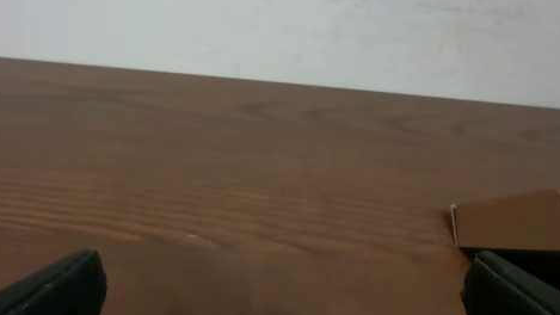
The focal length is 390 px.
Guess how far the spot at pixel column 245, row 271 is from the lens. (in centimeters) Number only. 30.8
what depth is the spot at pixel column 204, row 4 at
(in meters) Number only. 0.542
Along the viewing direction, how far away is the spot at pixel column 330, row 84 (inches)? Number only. 23.7
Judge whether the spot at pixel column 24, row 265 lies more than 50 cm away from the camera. no
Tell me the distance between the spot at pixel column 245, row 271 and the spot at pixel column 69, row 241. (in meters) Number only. 0.144
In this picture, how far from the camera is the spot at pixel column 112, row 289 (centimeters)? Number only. 28.3
